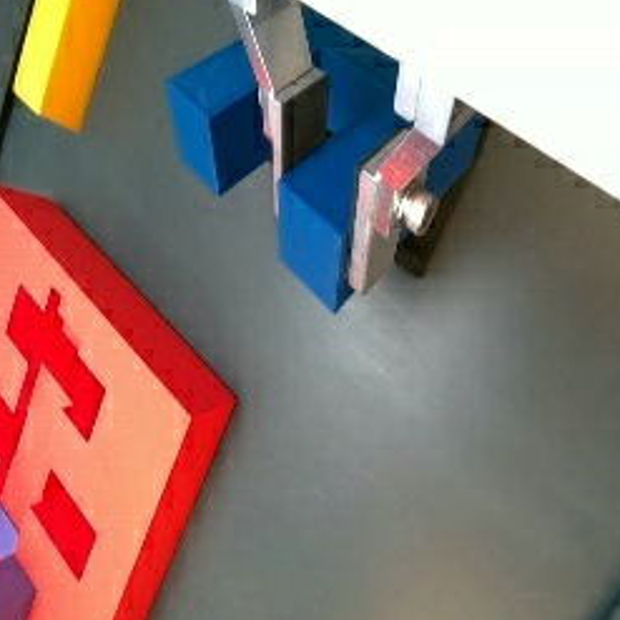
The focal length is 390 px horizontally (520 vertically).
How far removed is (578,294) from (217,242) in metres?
0.23

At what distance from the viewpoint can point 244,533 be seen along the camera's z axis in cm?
27.9

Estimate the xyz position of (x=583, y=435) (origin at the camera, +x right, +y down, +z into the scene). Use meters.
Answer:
(0.142, 0.049, 0.203)

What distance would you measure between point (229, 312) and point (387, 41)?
219mm

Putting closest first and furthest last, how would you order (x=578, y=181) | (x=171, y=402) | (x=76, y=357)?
(x=578, y=181) < (x=171, y=402) < (x=76, y=357)

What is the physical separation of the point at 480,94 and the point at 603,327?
7.05 inches

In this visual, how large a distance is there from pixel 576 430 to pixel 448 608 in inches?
4.13

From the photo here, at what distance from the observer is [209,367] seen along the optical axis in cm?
28.8

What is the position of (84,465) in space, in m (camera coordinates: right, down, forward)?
(-0.154, 0.080, 0.263)

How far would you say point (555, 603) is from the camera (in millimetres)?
208

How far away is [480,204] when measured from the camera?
221 mm

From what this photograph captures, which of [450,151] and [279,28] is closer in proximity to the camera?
[279,28]

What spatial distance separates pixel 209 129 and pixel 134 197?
0.18 metres

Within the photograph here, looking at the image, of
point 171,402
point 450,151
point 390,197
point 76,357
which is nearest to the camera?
point 390,197

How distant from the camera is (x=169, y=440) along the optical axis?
0.24 m

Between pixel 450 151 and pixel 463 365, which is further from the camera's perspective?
pixel 463 365

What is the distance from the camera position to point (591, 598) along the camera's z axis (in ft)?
0.66

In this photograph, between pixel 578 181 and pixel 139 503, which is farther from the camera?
pixel 139 503

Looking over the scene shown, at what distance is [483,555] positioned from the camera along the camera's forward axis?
8.70 inches

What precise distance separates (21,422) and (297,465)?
219mm

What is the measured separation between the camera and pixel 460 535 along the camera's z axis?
226 mm

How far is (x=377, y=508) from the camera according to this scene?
0.24 meters

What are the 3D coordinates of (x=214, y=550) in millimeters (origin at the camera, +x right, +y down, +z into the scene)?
(-71, 134, 288)
